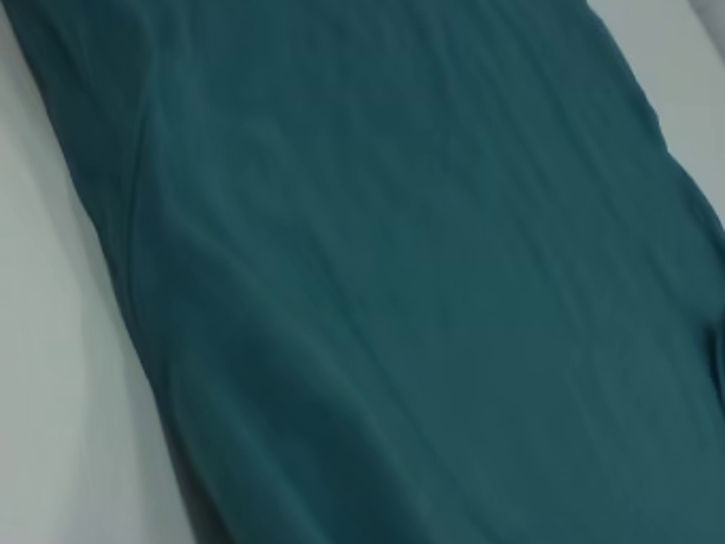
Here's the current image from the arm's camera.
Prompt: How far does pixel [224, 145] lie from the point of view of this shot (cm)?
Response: 35.2 cm

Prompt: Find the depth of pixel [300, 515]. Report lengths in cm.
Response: 28.9 cm

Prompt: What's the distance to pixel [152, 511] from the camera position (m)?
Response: 0.274 m

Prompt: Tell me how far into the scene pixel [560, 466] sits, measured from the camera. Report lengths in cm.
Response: 40.2 cm

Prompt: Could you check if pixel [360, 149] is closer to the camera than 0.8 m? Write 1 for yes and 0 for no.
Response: 1

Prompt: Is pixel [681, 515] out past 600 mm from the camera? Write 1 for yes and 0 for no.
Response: 0

